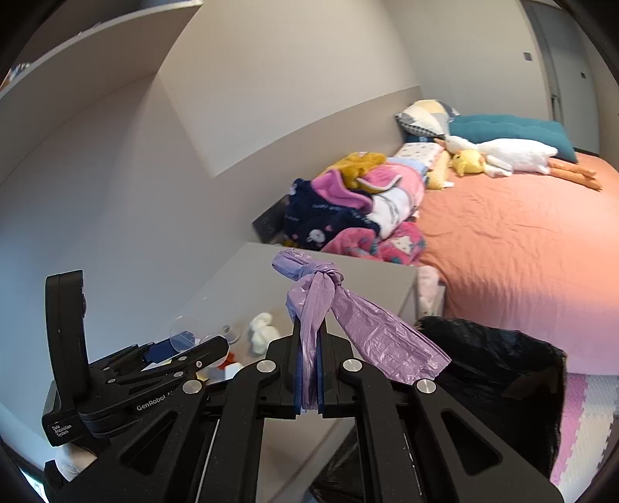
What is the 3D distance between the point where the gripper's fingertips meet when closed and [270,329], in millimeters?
256

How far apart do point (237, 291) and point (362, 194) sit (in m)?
0.408

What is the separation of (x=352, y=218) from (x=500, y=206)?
2.503 ft

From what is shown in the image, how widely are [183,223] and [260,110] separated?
1.430 feet

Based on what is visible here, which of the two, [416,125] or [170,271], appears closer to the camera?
[170,271]

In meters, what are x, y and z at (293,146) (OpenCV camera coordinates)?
(-0.063, -0.402, 0.772)

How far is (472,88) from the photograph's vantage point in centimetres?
154.6

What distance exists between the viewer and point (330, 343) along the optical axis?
9.7 centimetres

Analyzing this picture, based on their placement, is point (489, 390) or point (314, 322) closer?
point (314, 322)

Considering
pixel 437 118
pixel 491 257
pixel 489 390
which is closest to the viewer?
pixel 489 390

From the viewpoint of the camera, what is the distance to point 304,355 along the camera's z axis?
92 mm

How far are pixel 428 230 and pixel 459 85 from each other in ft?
7.232

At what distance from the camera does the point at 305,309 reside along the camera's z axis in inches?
4.56

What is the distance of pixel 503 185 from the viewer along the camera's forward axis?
0.863 metres

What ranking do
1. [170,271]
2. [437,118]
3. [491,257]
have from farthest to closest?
[437,118]
[491,257]
[170,271]

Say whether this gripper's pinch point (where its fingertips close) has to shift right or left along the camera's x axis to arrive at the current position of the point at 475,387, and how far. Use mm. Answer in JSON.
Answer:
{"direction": "right", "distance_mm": 370}

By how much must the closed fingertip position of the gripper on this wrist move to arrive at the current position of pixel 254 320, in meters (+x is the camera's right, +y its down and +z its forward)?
(-0.099, 0.069, 0.267)

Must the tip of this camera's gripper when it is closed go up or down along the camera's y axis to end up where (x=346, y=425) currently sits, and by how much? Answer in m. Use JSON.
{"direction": "down", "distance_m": 0.191}

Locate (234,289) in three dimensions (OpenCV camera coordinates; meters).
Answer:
(-0.179, 0.068, 0.533)

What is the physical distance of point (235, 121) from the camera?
590mm

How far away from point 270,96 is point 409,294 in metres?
0.744

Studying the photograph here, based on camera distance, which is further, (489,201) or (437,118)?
(437,118)

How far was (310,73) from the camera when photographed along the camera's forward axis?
770mm

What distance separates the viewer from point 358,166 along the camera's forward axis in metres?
0.765

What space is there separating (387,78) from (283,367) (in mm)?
1908

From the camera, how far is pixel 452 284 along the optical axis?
2.216 feet

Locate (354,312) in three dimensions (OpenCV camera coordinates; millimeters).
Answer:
(25, 29, 130)
